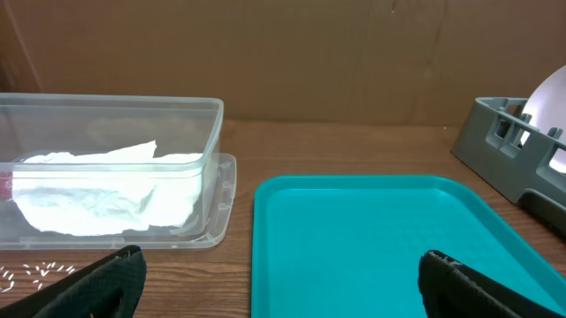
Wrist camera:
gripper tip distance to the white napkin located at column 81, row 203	299 millimetres
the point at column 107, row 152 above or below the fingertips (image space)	above
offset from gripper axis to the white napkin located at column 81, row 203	215 millimetres to the left; 103 millimetres down
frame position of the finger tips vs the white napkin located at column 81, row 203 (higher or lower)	lower
